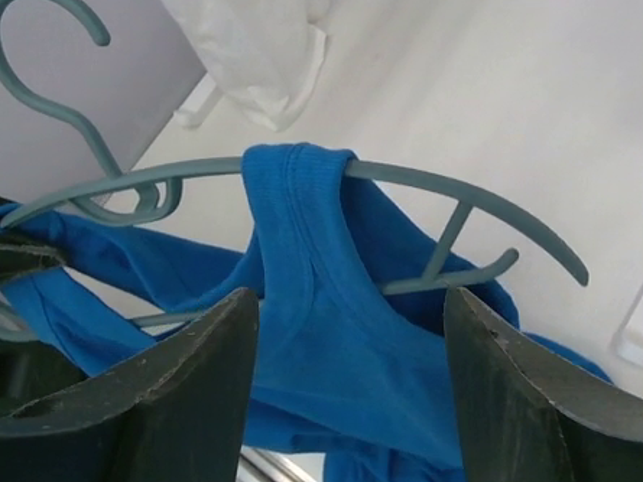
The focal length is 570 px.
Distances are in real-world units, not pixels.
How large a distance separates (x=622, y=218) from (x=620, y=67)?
0.18 metres

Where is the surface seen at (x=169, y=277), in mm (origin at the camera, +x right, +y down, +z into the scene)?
(-83, 20, 318)

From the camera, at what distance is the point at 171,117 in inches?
32.84

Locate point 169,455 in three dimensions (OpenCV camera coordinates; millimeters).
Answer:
(-21, 30, 82)

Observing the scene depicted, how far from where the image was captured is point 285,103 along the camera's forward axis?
0.71 meters

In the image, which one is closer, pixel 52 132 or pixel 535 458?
pixel 535 458

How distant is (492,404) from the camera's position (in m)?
0.10

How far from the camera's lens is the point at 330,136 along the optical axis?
68.4 centimetres

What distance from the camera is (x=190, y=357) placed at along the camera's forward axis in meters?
0.10

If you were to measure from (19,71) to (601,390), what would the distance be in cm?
80.0

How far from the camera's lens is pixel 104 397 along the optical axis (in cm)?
8.1

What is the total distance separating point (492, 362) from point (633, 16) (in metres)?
0.63

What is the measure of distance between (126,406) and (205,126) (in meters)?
0.75

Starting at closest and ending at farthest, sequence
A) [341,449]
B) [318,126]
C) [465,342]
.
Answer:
[465,342] → [341,449] → [318,126]

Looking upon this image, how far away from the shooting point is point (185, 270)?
0.32m

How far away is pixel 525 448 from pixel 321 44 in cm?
73.1

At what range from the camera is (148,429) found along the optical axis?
7.3cm

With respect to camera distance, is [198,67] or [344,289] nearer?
[344,289]

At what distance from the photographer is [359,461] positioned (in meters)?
0.48

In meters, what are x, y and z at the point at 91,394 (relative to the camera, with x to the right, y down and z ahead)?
(-0.032, 0.022, 0.083)

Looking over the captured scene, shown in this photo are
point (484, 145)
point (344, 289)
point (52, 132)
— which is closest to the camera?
point (344, 289)

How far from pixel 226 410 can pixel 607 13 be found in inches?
25.78

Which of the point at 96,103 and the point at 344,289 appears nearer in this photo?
the point at 344,289
